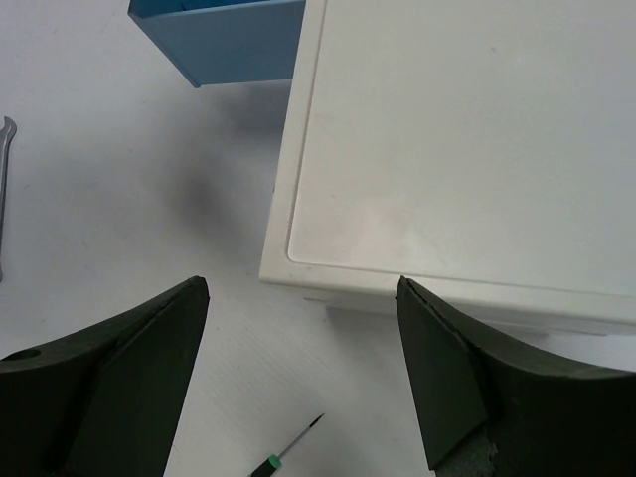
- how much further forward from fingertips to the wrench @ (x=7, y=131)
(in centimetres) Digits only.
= 27.4
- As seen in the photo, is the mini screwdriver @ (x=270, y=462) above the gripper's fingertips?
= No
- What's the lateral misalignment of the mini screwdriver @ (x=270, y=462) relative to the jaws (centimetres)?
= left 3.0
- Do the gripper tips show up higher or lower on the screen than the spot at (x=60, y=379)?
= Higher
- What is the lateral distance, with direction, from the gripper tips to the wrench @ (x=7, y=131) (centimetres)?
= left 33.3
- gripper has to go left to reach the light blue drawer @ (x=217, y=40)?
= Yes
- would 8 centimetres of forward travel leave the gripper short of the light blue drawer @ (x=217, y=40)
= Yes
